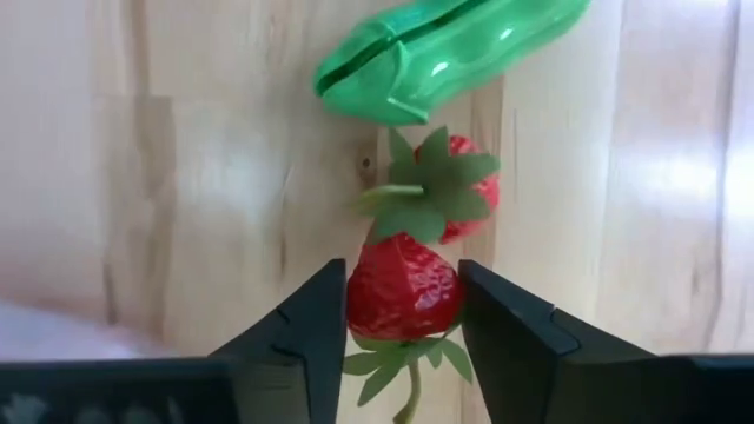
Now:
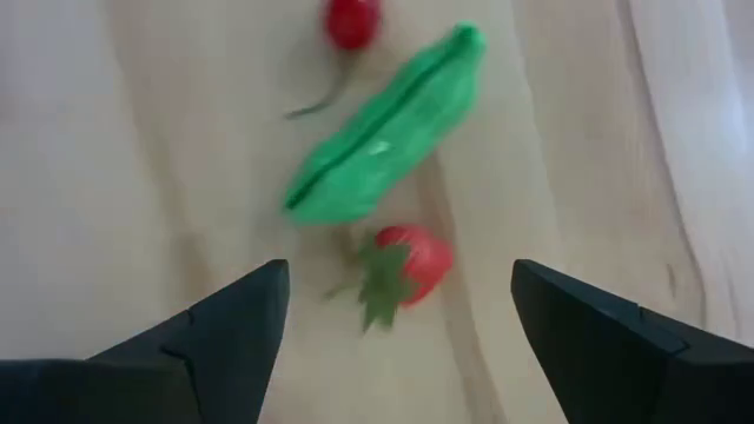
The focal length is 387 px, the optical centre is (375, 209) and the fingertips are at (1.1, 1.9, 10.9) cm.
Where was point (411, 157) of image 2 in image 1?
[489, 65]
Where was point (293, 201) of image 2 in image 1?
[333, 78]
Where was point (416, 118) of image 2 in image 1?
[518, 9]
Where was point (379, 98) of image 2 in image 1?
out of view
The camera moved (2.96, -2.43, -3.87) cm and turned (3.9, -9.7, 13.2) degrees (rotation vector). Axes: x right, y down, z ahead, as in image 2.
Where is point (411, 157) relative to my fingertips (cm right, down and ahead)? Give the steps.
Same point in image 1: (489, 65)
Lens distortion: small
With the camera's turn undone = (489, 65) rotated by (-3.9, 9.7, -13.2) degrees = (525, 56)
Shift in x = 525 - 411 = 114 px
Pixels from centre = 525 - 375 = 150 px
Depth = (focal length * move right - pixels from centre * move ahead) / shift = (387 * 2.96 - 150 * (-3.87)) / 114 = (1145.52 - (-580.5)) / 114 = 1726.02 / 114 = 15.1 cm
Right of the camera = (x - centre x) * depth / focal length = (411 - 375) * 15.1 / 387 = 1.4 cm
Down from the camera = (y - centre y) * depth / focal length = (157 - 209) * 15.1 / 387 = -2.0 cm
Offset = (right, down, depth) - fingertips = (1.4, -2.0, 15.1) - (1.1, 1.9, 10.9) = (0.3, -3.9, 4.2) cm
If I closed now, would that point be between the fingertips? no
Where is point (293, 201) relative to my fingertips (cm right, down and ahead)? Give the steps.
Same point in image 1: (333, 78)
Lens distortion: small
With the camera's turn undone = (333, 78) rotated by (-3.9, 9.7, -13.2) degrees = (373, 113)
Shift in y = 113 - 201 = -88 px
Pixels from centre = 113 - 209 = -96 px
Depth = (focal length * move down - pixels from centre * move ahead) / shift = (387 * (-2.43) - (-96) * (-3.87)) / (-88) = (-940.41 - 371.52) / (-88) = -1311.93 / (-88) = 14.9 cm
Right of the camera = (x - centre x) * depth / focal length = (293 - 375) * 14.9 / 387 = -3.2 cm
Down from the camera = (y - centre y) * depth / focal length = (201 - 209) * 14.9 / 387 = -0.3 cm
Offset = (right, down, depth) - fingertips = (-3.2, -0.3, 14.9) - (1.1, 1.9, 10.9) = (-4.3, -2.2, 4.0) cm
If I closed now, would that point be between the fingertips? no
